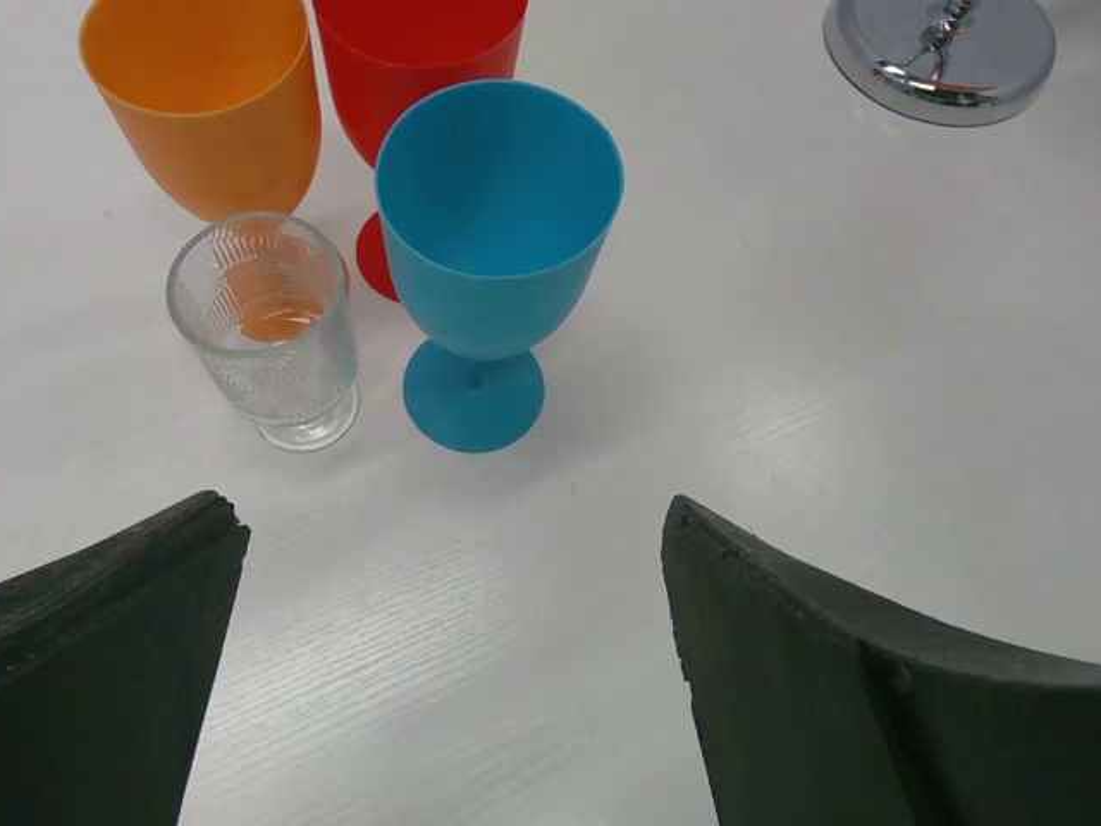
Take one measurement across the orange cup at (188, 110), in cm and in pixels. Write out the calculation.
Actual size: about 7.5 cm
Edge pixels: (112, 110), (319, 110)
Size in the image = 319 - 112 = 207 px
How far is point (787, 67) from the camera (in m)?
0.502
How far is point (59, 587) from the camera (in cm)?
9.4
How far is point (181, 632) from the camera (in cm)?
11.9
